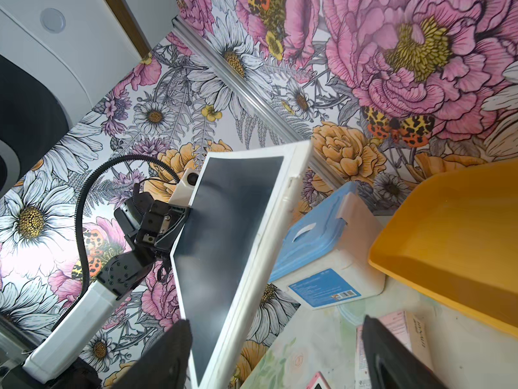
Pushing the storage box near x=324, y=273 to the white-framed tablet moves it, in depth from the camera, closer
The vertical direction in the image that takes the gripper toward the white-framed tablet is up.
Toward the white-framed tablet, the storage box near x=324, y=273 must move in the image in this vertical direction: up.
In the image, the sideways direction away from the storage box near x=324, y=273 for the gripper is left.
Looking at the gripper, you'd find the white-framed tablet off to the left in this shot.
